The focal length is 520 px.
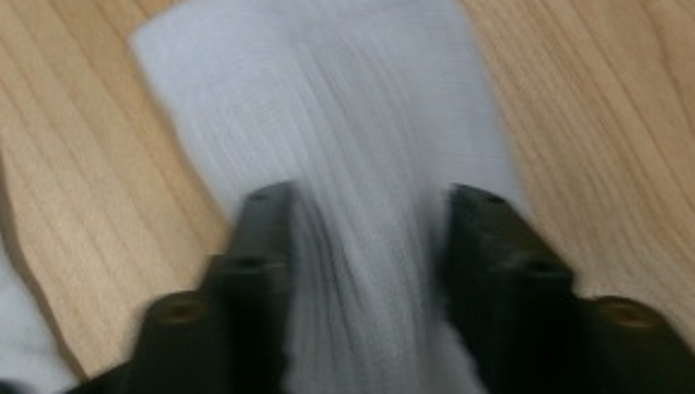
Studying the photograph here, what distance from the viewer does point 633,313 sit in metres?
0.072

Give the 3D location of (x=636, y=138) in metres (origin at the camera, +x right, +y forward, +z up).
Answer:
(0.065, 0.121, 0.013)

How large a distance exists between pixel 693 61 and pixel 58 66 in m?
0.146

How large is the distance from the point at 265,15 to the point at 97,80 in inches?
1.74

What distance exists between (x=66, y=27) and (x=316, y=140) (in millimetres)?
70

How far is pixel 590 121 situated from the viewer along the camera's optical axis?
121mm

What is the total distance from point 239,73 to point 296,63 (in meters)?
0.011

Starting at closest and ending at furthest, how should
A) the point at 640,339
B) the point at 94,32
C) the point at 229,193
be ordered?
the point at 640,339 → the point at 229,193 → the point at 94,32

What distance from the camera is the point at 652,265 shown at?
0.116 m

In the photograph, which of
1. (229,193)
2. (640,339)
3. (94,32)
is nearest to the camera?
(640,339)

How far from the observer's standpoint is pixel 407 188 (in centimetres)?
9.6

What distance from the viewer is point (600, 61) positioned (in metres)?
0.124

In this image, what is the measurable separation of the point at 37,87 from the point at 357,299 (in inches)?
3.44

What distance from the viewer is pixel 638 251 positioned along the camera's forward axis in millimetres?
116

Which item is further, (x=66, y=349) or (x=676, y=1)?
(x=676, y=1)

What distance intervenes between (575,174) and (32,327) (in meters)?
0.121

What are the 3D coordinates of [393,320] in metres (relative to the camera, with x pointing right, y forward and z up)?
(0.008, 0.091, -0.021)

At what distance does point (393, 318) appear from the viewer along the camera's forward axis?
0.091 meters

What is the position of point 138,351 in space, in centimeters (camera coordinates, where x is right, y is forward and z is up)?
(-2.5, 6.2, -1.9)

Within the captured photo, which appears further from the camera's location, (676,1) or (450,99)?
(676,1)

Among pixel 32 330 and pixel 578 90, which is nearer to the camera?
pixel 32 330

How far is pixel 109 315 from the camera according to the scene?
0.350 ft

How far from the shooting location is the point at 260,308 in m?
0.072
